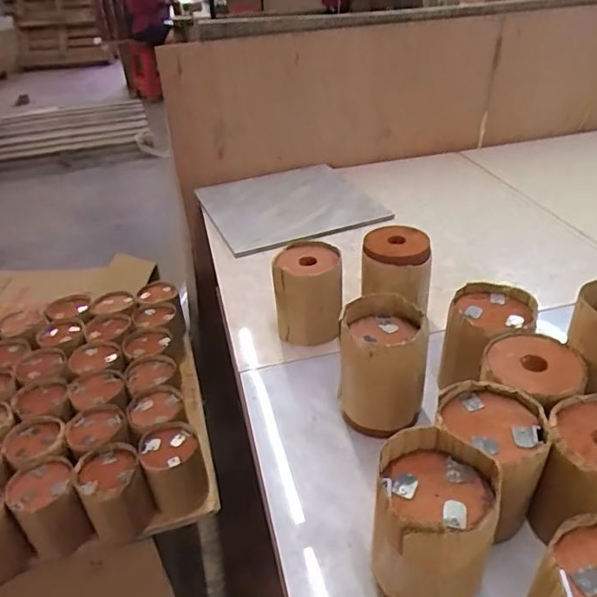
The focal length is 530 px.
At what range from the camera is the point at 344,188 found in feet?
3.42

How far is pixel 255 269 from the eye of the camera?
2.761 ft

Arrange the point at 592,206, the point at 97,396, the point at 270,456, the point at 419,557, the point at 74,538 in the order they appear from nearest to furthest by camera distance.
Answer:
the point at 419,557 → the point at 270,456 → the point at 74,538 → the point at 97,396 → the point at 592,206

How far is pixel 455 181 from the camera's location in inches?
42.96

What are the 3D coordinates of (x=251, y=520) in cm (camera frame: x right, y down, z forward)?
(-11.2, 52.7, 125.3)

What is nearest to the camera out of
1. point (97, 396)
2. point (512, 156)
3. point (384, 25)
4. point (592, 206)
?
point (97, 396)

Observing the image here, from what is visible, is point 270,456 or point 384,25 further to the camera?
point 384,25

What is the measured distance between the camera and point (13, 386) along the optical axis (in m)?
0.89

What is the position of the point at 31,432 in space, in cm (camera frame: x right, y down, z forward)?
(-40.1, 20.1, 79.5)

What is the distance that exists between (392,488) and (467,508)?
0.05m

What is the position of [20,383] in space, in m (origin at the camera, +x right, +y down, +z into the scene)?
(-0.464, 0.141, 0.883)

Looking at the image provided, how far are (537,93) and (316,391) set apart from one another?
3.543 ft

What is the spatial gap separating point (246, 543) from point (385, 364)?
90.4 cm

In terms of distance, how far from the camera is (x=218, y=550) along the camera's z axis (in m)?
1.21

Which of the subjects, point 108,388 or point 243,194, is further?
point 243,194

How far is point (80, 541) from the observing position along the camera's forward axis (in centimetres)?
74.4

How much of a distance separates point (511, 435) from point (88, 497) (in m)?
0.55

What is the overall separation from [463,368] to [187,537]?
1.01 metres

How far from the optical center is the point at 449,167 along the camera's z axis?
3.858 ft

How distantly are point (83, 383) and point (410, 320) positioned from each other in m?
0.60

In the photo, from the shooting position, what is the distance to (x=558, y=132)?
4.437ft

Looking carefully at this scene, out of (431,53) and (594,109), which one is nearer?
(431,53)

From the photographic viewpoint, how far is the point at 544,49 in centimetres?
122.8
